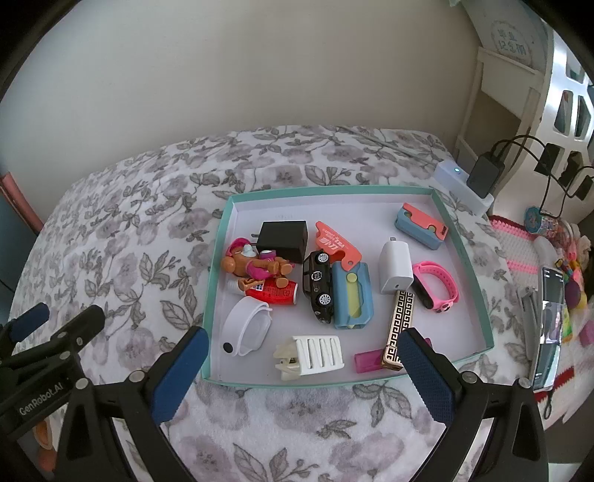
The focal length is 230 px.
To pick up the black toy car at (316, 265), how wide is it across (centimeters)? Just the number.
2.8
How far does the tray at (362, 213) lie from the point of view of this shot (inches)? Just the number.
11.6
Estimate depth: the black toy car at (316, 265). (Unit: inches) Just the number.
8.8
